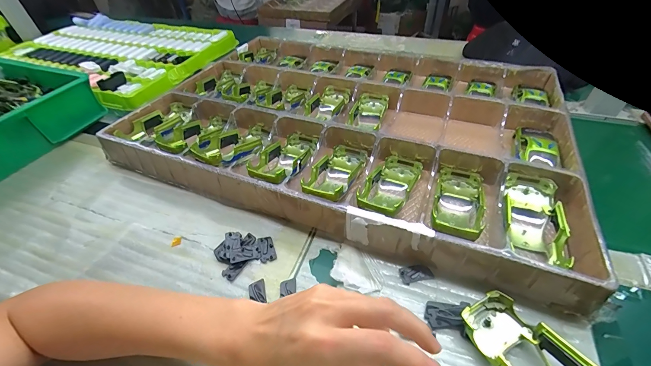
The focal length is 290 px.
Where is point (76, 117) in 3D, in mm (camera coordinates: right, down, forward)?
(-446, -118, 515)

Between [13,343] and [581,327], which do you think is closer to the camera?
[13,343]

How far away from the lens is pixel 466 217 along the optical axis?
34.5 centimetres

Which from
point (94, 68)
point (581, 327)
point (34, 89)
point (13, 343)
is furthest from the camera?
point (94, 68)

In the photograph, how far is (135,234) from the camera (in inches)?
14.26

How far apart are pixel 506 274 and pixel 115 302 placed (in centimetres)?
34.3

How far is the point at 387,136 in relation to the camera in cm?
40.4

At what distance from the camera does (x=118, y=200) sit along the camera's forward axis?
407 millimetres

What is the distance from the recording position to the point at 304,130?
1.551 feet

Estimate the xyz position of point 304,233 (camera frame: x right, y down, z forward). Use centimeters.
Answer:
(-2.6, 6.2, 35.7)

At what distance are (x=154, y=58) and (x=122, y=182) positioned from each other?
45.9 cm

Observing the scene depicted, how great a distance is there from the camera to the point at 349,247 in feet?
1.10

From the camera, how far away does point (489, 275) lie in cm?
28.2

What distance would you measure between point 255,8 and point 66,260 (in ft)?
7.14

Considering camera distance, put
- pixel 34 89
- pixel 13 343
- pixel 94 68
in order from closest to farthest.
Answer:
pixel 13 343 → pixel 34 89 → pixel 94 68

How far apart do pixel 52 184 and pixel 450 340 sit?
22.62 inches

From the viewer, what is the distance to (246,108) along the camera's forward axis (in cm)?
47.9

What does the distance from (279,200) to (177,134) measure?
0.741 ft

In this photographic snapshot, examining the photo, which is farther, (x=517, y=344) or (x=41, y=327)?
(x=517, y=344)

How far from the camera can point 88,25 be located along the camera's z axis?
94.6cm

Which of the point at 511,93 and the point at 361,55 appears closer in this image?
the point at 511,93

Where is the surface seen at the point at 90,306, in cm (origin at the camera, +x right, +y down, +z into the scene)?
(-18.6, 9.8, 22.9)

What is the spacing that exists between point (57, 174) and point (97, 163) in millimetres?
60
